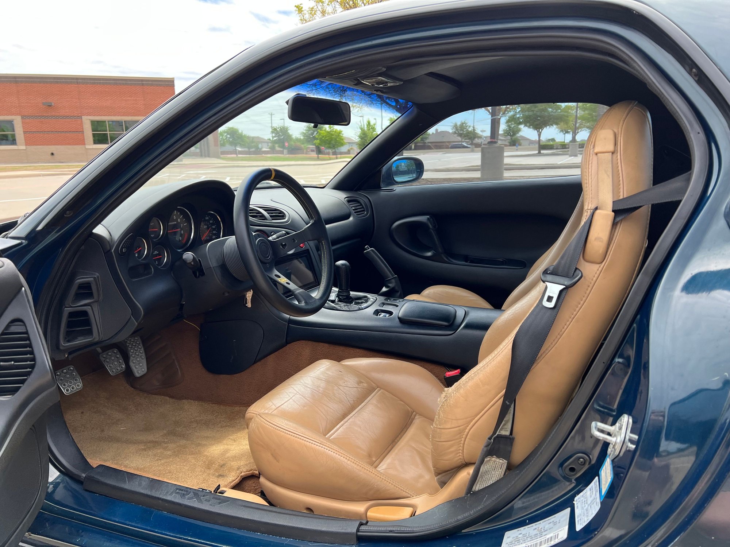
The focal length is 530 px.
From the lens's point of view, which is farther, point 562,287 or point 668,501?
point 562,287

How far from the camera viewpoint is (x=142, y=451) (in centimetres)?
195

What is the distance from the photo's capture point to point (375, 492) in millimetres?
1251

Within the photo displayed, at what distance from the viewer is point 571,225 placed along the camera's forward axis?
1.37 metres

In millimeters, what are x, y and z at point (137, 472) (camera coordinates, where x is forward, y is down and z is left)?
(1712, 642, 735)

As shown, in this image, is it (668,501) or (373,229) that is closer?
(668,501)

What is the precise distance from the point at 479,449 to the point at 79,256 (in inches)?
44.1

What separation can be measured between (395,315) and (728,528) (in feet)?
5.31

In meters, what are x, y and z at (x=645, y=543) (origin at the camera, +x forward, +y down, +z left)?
(0.66, 0.34, -0.35)

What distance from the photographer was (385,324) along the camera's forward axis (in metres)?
2.13

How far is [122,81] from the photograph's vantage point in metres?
22.8

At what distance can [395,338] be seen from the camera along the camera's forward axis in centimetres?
210

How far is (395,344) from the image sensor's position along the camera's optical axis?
210 centimetres

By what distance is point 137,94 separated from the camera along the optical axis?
23.3 meters

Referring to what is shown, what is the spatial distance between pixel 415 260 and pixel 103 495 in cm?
229

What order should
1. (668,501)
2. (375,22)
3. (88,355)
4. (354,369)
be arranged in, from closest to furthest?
(668,501) → (375,22) → (354,369) → (88,355)

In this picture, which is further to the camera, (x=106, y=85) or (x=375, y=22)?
(x=106, y=85)

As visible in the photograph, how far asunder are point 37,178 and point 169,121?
369 centimetres

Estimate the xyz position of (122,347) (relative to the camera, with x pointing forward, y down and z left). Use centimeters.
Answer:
(212, 30, 97)

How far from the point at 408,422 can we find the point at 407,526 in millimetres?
692

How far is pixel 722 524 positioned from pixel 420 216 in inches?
104

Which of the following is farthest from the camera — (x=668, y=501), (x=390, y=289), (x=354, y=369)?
(x=390, y=289)

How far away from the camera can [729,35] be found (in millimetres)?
767
